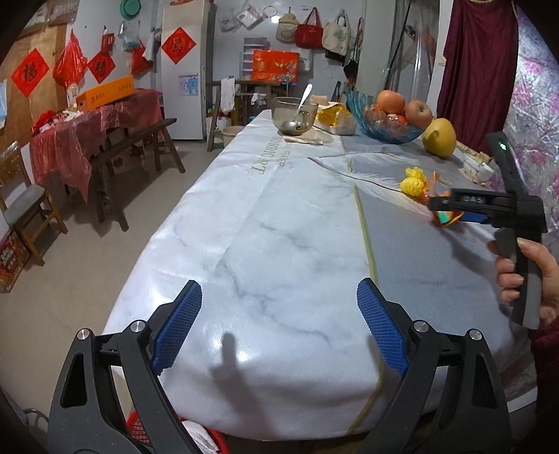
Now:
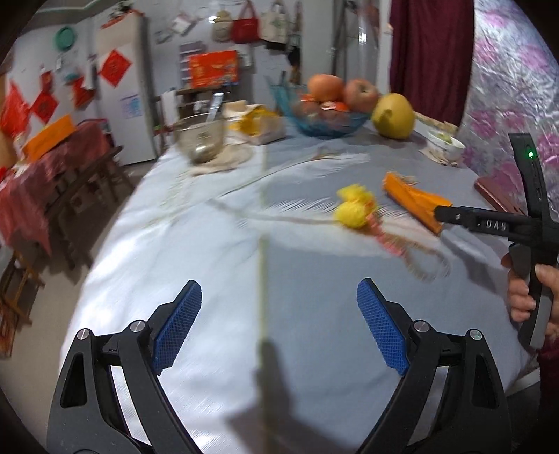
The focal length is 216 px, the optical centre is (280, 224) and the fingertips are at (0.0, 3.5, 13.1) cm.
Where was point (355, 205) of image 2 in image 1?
[416, 180]
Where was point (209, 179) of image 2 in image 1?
[302, 146]
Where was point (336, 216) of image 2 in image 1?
[401, 187]
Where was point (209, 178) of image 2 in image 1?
[302, 146]
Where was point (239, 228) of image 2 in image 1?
[336, 179]
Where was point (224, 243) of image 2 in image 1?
[326, 185]
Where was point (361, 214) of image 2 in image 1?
[419, 186]
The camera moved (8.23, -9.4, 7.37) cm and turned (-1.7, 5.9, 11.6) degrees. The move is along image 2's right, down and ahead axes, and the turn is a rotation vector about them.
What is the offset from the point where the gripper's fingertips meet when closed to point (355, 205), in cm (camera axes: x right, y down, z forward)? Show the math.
Same point in image 1: (416, 180)
Lens distortion: too large to triangulate
Estimated depth ~ 22.1 cm
Right of the camera ~ 8.1 cm
Down from the camera ~ -2.0 cm
Offset = (right, down, depth) - fingertips = (8.1, -2.0, 22.1) - (0.0, 3.5, 13.1) = (8.1, -5.5, 9.0) cm
Between the fingers? no
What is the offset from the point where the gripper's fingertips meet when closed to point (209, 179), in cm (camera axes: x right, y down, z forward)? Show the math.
Same point in image 1: (302, 146)
Lens distortion: too large to triangulate
Estimated depth ~ 32.6 cm
Right of the camera ~ -11.2 cm
Down from the camera ~ -7.1 cm
Offset = (right, down, depth) - fingertips = (-11.2, -7.1, 32.6) - (0.0, 3.5, 13.1) = (-11.2, -10.6, 19.5) cm
Between the fingers? no
